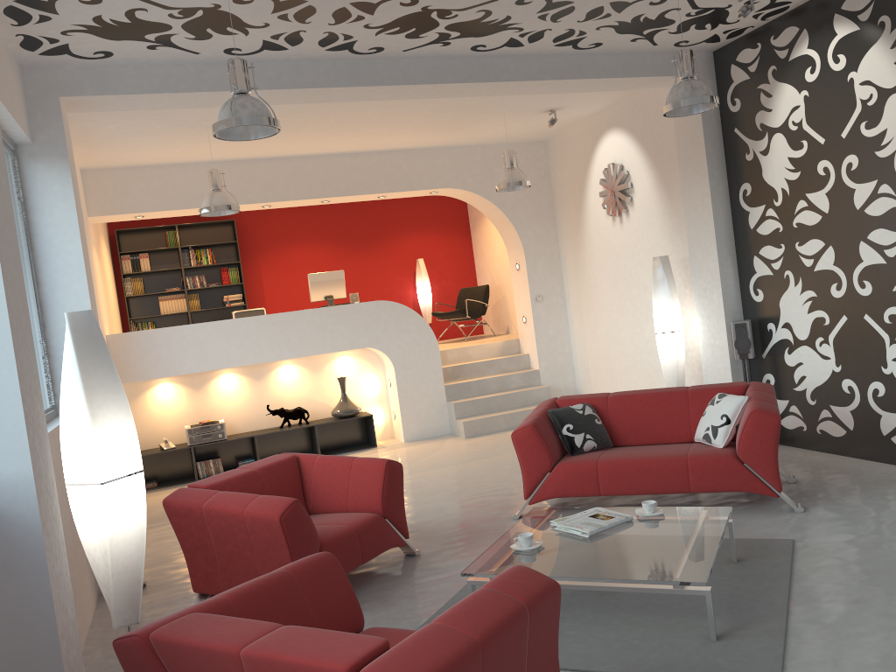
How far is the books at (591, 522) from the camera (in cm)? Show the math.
Edges: (551, 526), (632, 518)
Real size ≈ 45.1 cm
Size in pixels = √((632 - 551)² + (526 - 518)²) = 81 px
Focal length ≈ 780 px
Distance = focal length × real size / size in pixels = 780 × 45.1 / 81 = 434.3 cm
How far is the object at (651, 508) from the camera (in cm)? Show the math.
Edges: (635, 510), (663, 510)
Real size ≈ 15.7 cm
Size in pixels = 663 - 635 = 28 px
Distance = focal length × real size / size in pixels = 780 × 15.7 / 28 = 437.4 cm
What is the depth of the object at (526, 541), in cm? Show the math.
Edges: (511, 543), (543, 542)
Real size ≈ 16.4 cm
Size in pixels = √((543 - 511)² + (543 - 542)²) = 32 px
Distance = focal length × real size / size in pixels = 780 × 16.4 / 32 = 399.7 cm
